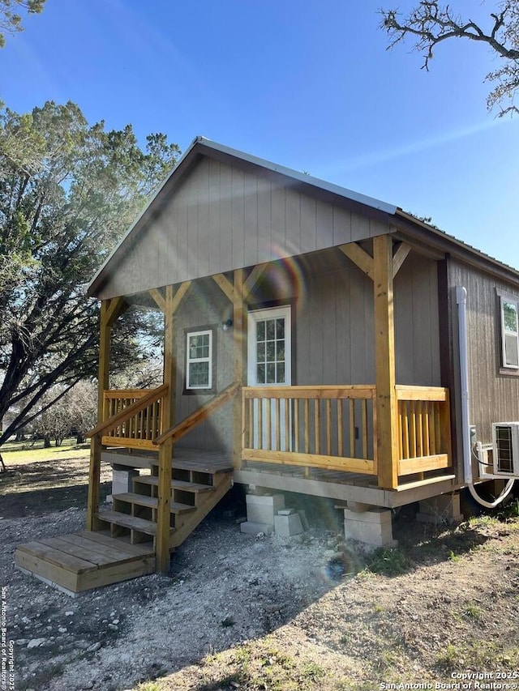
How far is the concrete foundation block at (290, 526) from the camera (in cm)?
566.4
